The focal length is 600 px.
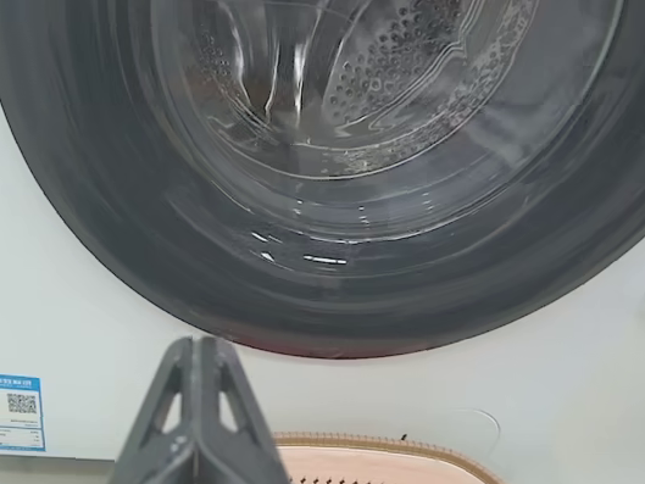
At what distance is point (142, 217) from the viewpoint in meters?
0.430

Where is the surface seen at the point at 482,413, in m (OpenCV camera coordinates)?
(0.159, 0.174, 0.622)

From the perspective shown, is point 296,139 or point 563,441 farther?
point 563,441

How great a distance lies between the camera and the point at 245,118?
460 millimetres

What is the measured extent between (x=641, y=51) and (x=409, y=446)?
34.0 cm

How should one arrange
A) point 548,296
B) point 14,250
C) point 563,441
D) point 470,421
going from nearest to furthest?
point 14,250
point 548,296
point 470,421
point 563,441

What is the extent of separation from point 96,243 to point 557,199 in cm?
35.1

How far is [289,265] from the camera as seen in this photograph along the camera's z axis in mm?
476

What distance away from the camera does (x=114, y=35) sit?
38.0 centimetres

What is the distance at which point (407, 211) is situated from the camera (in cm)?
50.7

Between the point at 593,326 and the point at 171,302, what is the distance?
1.244 feet

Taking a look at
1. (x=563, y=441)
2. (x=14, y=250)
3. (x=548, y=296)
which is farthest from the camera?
(x=563, y=441)

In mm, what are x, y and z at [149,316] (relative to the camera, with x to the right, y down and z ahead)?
(-148, 63, 497)

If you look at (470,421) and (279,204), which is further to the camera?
(470,421)

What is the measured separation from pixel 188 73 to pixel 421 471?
1.299 ft

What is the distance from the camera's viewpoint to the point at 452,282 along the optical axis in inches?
20.03

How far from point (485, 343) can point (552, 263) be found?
0.325 feet

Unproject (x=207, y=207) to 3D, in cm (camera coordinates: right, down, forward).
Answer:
(-8.6, -2.6, 45.0)

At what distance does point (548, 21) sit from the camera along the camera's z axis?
1.550 feet

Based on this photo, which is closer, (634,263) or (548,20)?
(548,20)

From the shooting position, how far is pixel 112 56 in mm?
386

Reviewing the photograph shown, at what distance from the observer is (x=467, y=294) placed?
1.678 ft

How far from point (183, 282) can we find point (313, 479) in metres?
0.229
